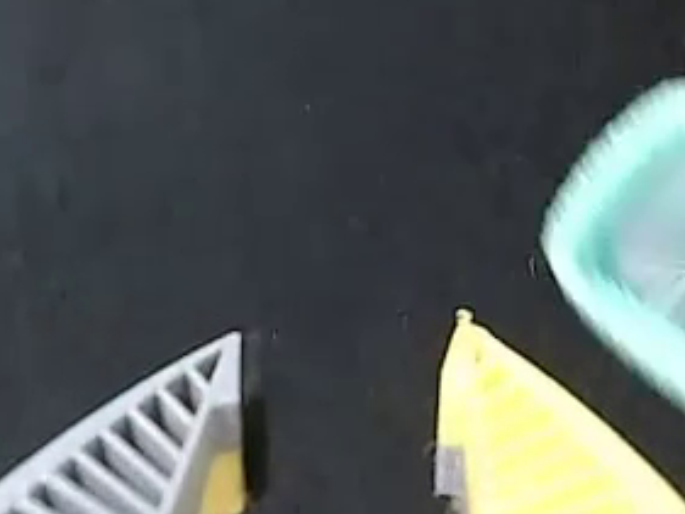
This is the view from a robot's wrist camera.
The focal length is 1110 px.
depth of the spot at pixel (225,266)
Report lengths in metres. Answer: Looks like 0.330 metres.
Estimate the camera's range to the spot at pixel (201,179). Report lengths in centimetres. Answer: The camera is 33.3 centimetres from the spot at pixel (201,179).
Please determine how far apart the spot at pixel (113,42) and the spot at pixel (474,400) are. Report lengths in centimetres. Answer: Estimated: 25.0 centimetres.
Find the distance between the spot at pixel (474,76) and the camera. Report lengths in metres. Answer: I'd estimate 0.335 metres.
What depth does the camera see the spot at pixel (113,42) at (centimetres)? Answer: That's 34.0 centimetres.
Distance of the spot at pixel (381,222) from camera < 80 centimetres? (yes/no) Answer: Yes.
